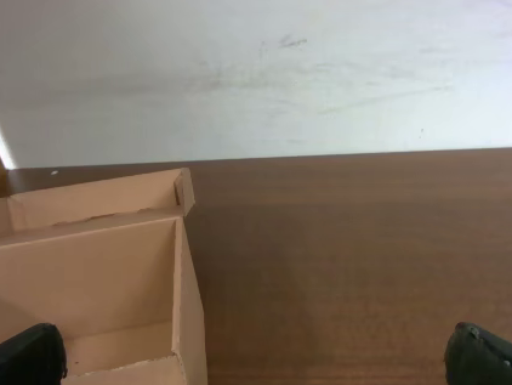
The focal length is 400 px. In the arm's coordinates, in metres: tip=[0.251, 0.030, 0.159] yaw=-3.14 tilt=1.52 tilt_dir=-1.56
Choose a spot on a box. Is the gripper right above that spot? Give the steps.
Box: pixel (66, 256)
Going straight down, the gripper lands: below the picture
Gap right in the picture ≈ -0.159 m
Gap up in the picture ≈ 0.173 m
Picture right, in the arm's axes = (cos(yaw), sin(yaw)) = (cos(-3.14), sin(-3.14)) = (-1.000, -0.002)
Picture up, in the arm's axes = (-sin(yaw), cos(yaw)) = (0.002, -1.000)
Move = gap right × picture right + gap up × picture up = -0.159 × (-1.000, -0.002) + 0.173 × (0.002, -1.000) = (0.159, -0.173) m
Goal = tip + move = (0.251, 0.030) + (0.159, -0.173) = (0.410, -0.143) m
Length of the move = √(0.159² + (-0.173)²) = 0.235 m
Lined up (within 0.02 m)? 0.235 ≥ 0.02, so no
